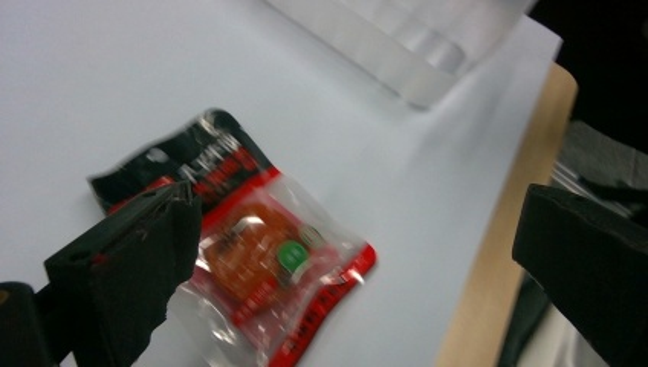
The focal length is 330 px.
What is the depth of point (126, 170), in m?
0.194
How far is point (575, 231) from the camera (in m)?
0.071
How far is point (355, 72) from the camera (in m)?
0.308
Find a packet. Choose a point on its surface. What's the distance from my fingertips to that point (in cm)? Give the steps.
Where the fingertips would meet: at (352, 205), depth ≈ 11.4 cm
Packet: at (281, 262), depth ≈ 18.9 cm
Ahead = object depth − fingertip depth = 18.9 − 11.4 = 7.5 cm
Right of the fingertips ≈ -3.4 cm
Down from the fingertips ≈ 3.7 cm
Straight-line distance = √(ahead² + right² + down²) = √(7.5² + (-3.4)² + 3.7²) = 9.0 cm
